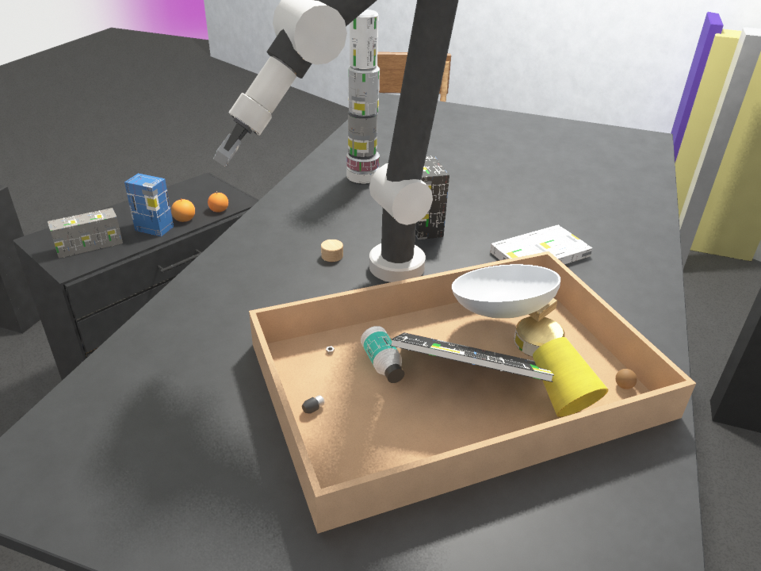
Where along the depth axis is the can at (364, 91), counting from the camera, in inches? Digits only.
60.2
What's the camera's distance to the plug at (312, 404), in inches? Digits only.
39.1
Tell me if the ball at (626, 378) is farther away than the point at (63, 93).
No
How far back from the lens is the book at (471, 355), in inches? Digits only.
38.3
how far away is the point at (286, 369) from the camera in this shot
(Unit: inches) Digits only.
42.7
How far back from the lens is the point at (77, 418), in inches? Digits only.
38.9
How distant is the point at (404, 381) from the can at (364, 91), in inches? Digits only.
30.5
